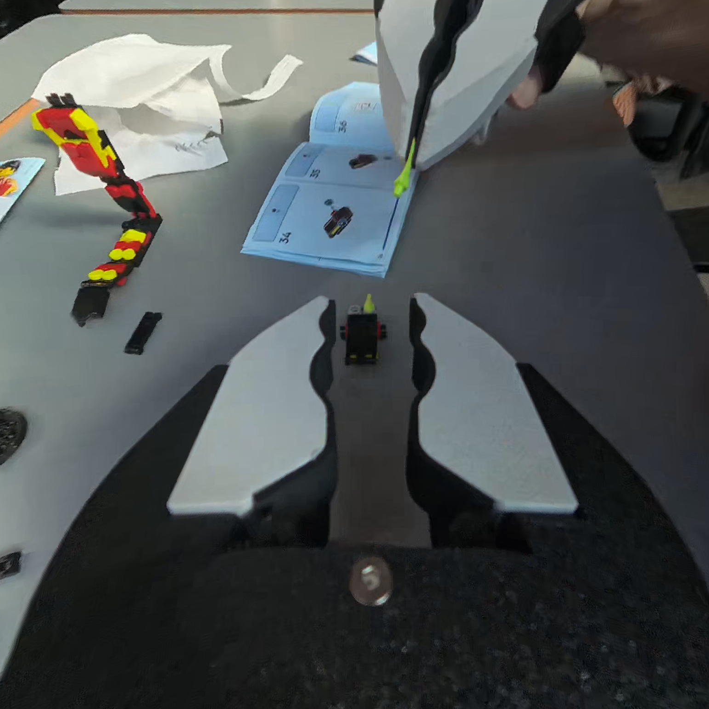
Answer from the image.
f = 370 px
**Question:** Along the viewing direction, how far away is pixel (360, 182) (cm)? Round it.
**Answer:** 26

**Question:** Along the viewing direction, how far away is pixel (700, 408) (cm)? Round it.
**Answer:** 17

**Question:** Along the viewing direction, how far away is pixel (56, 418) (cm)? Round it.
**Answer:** 21

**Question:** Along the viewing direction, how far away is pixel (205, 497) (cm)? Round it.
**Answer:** 7

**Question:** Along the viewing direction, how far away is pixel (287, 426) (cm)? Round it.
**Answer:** 8

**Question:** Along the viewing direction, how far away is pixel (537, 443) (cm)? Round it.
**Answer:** 7

